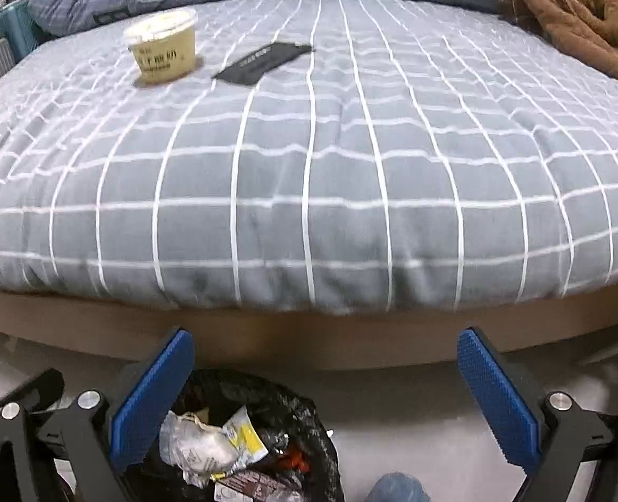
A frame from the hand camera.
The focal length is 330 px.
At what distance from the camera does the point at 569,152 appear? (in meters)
Roughly 0.20 m.

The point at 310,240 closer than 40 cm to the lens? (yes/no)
Yes

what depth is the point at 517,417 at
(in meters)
That's 0.06 m.

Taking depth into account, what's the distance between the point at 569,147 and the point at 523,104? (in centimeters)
Roughly 8 cm.

